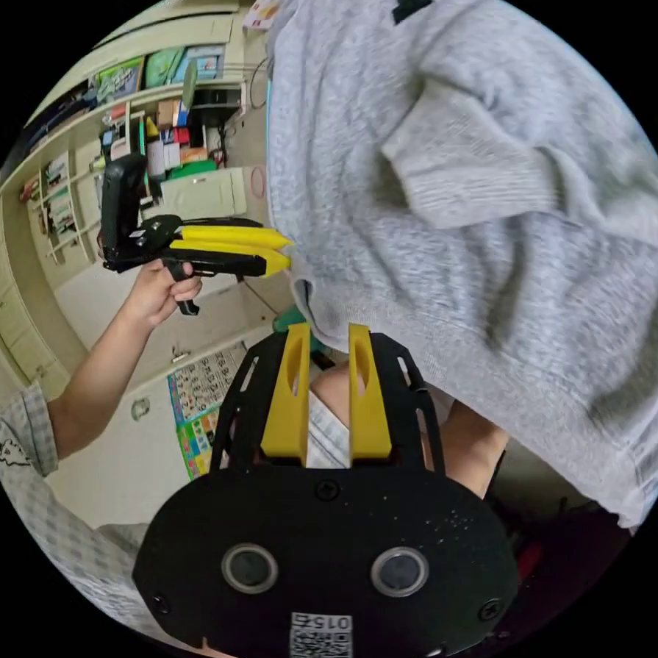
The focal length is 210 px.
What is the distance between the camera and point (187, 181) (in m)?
1.08

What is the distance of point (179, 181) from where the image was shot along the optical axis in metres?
1.04

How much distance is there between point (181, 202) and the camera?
1.15m

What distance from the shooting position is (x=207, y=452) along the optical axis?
36.04 inches
